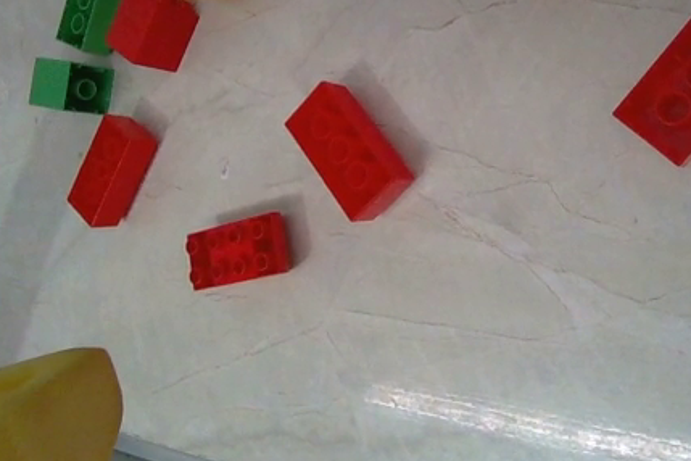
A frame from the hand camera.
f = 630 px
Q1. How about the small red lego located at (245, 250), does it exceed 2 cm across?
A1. Yes.

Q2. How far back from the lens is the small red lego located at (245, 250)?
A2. 0.330 m.

